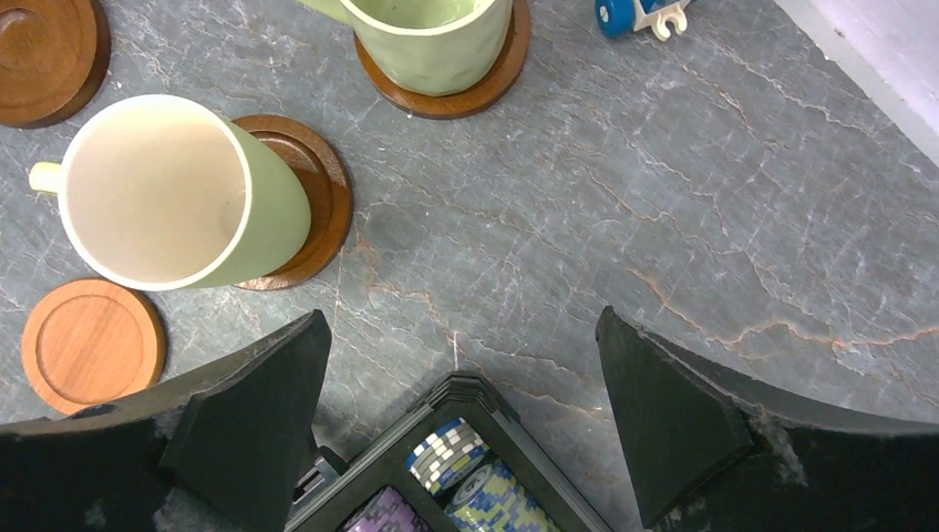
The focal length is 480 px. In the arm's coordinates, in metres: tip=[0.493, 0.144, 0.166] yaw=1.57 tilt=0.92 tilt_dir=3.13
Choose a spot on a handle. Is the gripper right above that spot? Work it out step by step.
Handle: at (47, 171)
Going straight down, the gripper lands at: (462, 302)
Offset right in the image ≈ -0.185 m
Offset up in the image ≈ 0.062 m
Image right, in the arm's axes = (cos(yaw), sin(yaw)) = (cos(1.57), sin(1.57)) = (0.001, 1.000)
Image up, in the arm's axes = (-sin(yaw), cos(yaw)) = (-1.000, 0.001)
Move = offset right × image right + offset up × image up = -0.185 × (0.001, 1.000) + 0.062 × (-1.000, 0.001) = (-0.062, -0.185) m
New position = tip + move = (0.493, 0.144) + (-0.062, -0.185) = (0.431, -0.041) m
Length of the move = √((-0.062)² + (-0.185)²) = 0.195 m
Lined up (within 0.02 m)? 0.195 ≥ 0.02, so no
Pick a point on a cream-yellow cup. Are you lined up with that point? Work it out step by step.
Cream-yellow cup: at (184, 205)
Going straight down, the gripper lands at: (462, 302)
Offset right in the image ≈ -0.155 m
Offset up in the image ≈ 0.056 m
Image right, in the arm's axes = (cos(yaw), sin(yaw)) = (cos(1.57), sin(1.57)) = (0.001, 1.000)
Image up, in the arm's axes = (-sin(yaw), cos(yaw)) = (-1.000, 0.001)
Move = offset right × image right + offset up × image up = -0.155 × (0.001, 1.000) + 0.056 × (-1.000, 0.001) = (-0.056, -0.155) m
New position = tip + move = (0.493, 0.144) + (-0.056, -0.155) = (0.437, -0.011) m
Length of the move = √((-0.056)² + (-0.155)²) = 0.165 m
Lined up (within 0.02 m)? 0.165 ≥ 0.02, so no
